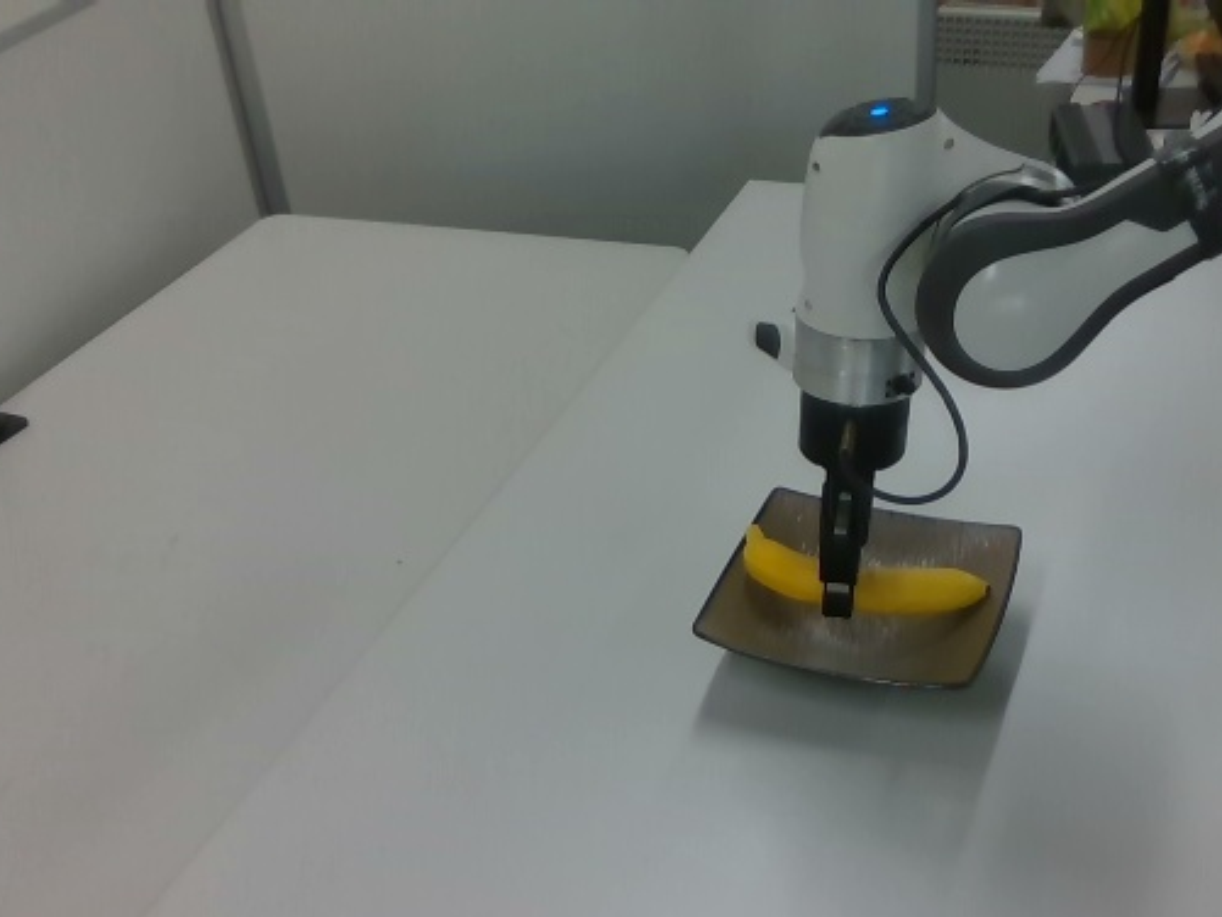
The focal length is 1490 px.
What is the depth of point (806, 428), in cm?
101.1
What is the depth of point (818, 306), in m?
0.949
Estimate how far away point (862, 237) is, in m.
0.906
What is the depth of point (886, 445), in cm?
99.9
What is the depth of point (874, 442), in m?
0.993
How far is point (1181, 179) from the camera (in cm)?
79.4
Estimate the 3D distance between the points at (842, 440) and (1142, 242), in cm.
24.9
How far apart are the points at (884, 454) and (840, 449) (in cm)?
3.0
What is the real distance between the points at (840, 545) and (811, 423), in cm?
8.5
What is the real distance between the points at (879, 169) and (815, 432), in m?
0.188
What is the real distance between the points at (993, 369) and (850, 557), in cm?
20.5
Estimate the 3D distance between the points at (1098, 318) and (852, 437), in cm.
20.2
